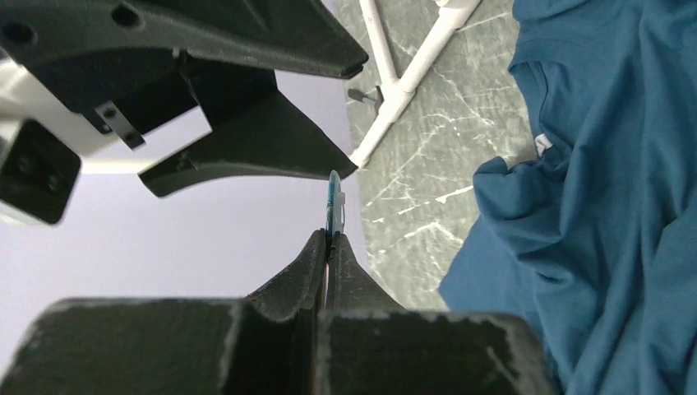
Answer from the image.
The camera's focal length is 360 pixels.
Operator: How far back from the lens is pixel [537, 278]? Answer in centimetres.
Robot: Approximately 29.3cm.
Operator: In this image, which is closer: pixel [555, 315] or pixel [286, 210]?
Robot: Pixel [555, 315] is closest.
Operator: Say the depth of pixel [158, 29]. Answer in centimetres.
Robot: That's 12.1cm.
